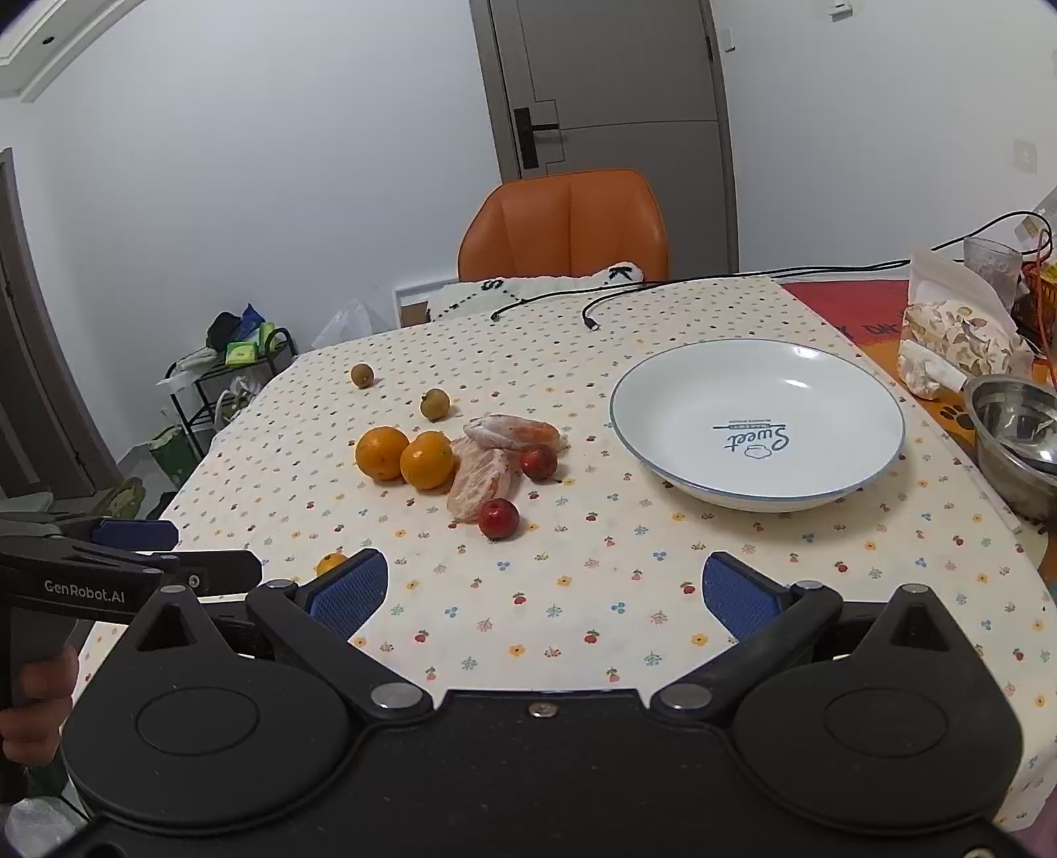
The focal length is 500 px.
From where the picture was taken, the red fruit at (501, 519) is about 11.6 inches away.
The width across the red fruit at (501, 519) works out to 1.0 inches.
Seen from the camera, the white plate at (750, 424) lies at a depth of 13.8 inches.
